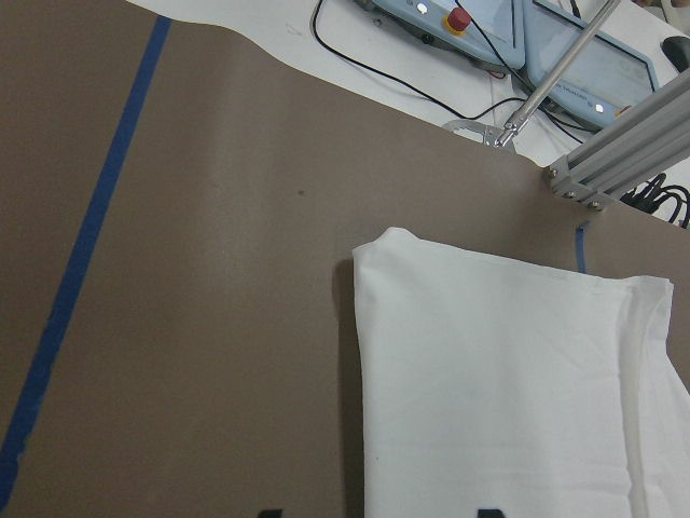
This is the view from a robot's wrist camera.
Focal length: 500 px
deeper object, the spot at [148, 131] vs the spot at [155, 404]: the spot at [148, 131]
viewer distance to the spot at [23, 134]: 11.5 inches
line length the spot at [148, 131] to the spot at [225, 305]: 5.0 inches
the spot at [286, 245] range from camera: 13.4 inches
